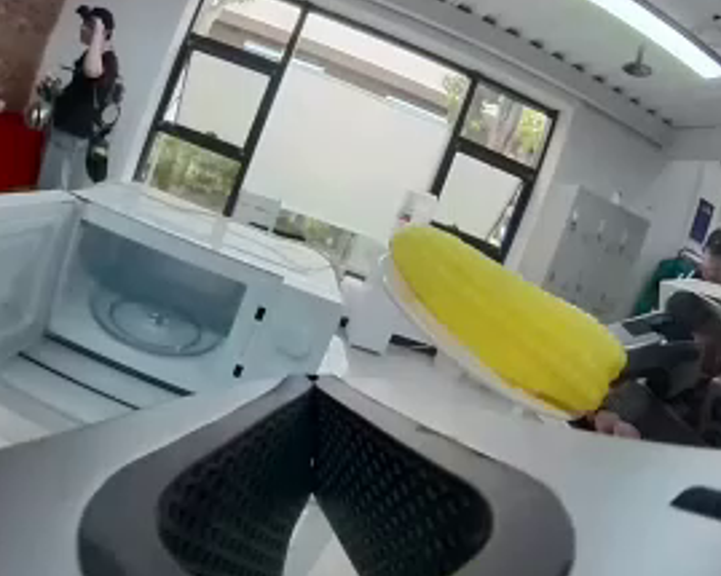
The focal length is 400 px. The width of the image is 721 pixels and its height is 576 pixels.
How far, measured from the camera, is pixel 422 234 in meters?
0.267

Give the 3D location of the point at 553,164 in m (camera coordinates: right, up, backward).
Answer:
(1.811, 1.060, -3.498)

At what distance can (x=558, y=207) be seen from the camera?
3.267 meters

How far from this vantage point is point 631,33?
2261mm

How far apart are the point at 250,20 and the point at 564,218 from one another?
3.247 metres

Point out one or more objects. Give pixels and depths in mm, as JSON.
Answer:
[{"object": "open microwave", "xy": [135, 290], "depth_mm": 772}, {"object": "yellow cob", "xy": [502, 312], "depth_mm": 228}]

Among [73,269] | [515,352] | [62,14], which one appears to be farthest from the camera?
[62,14]

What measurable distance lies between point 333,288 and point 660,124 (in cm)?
436.0

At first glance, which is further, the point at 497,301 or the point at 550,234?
the point at 550,234

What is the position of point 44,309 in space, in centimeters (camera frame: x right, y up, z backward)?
(-48.6, -5.9, -53.5)

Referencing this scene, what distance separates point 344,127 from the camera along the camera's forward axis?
3.390 meters

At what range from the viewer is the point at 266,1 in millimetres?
2961

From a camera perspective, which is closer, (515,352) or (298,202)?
(515,352)

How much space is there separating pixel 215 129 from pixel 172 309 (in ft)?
9.880

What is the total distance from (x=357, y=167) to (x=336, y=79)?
0.831 metres

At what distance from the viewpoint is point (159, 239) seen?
55.1 cm

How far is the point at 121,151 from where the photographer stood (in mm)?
2973

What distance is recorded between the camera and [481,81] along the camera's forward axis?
338.6 centimetres
